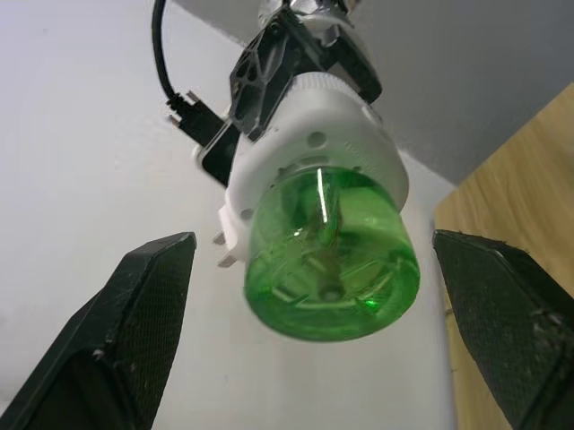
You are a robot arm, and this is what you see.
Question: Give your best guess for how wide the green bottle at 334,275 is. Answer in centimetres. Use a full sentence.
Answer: The estimated width of the green bottle at 334,275 is 4.3 centimetres.

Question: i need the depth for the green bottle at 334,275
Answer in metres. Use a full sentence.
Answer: Seen from the camera, the green bottle at 334,275 lies at a depth of 0.091 metres.

